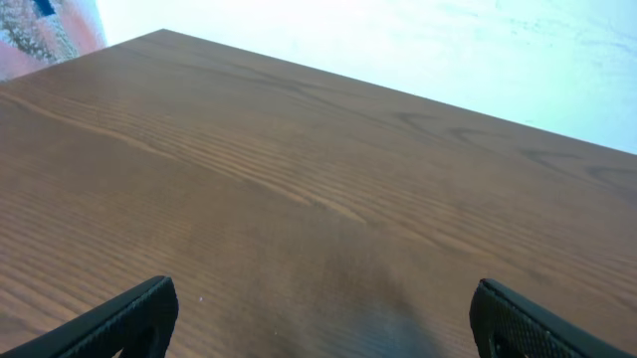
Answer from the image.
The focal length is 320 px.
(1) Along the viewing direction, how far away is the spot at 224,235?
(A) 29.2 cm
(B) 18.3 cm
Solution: (A)
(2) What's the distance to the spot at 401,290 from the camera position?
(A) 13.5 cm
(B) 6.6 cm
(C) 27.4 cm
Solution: (C)
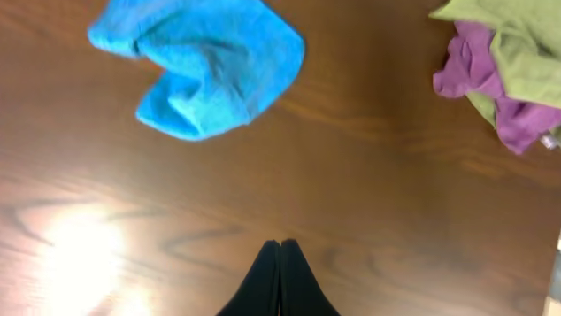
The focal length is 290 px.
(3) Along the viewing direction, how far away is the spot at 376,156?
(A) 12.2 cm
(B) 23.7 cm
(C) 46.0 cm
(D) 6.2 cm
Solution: (C)
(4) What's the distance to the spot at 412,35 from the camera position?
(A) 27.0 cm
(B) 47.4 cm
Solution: (B)
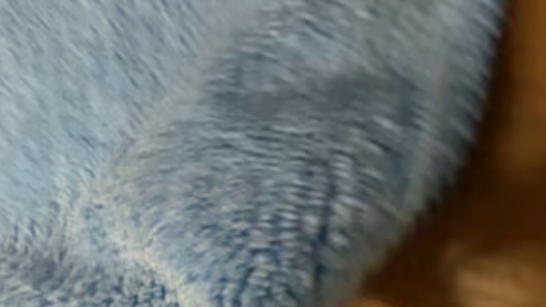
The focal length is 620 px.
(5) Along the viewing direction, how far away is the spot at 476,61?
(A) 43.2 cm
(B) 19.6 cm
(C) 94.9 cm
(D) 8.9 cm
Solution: (D)
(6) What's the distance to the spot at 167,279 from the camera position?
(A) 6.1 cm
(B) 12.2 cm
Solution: (B)
